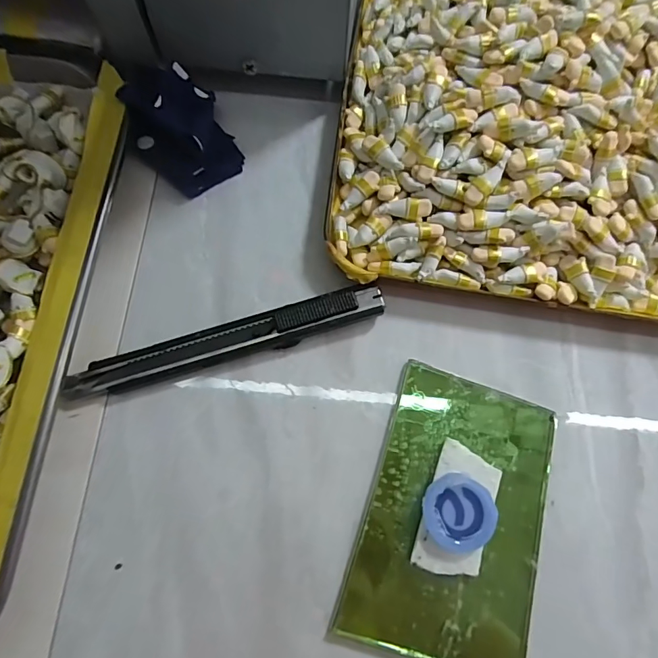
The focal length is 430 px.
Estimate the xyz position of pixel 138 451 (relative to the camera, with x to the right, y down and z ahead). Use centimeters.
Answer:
(-7.8, 5.0, 17.6)

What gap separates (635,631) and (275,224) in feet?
0.71

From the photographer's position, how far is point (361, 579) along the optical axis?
0.521ft

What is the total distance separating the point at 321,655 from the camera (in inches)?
6.11

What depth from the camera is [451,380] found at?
0.608 feet

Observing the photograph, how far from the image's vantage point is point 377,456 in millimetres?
176

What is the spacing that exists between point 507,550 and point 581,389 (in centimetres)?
7.4

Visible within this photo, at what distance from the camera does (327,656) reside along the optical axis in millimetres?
155

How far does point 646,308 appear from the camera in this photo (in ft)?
0.62

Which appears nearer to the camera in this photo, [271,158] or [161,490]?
[161,490]

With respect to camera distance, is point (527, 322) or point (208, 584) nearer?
point (208, 584)

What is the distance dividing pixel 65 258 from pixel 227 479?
110mm

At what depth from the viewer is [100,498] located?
17.0 cm

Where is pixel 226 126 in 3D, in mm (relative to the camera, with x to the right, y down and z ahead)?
(-50, -99, 215)

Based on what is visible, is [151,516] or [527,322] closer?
[151,516]

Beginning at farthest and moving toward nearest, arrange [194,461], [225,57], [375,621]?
[225,57] > [194,461] > [375,621]

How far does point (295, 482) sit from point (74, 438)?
3.63 inches

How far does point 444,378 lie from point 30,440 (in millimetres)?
161

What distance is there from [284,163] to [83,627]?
21.0 cm

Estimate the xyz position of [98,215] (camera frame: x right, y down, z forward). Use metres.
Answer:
(-0.095, -0.047, 0.180)

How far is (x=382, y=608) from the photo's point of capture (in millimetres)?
156

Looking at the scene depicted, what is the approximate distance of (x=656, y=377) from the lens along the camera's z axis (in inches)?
7.38

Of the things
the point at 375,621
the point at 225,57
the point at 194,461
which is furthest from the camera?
the point at 225,57
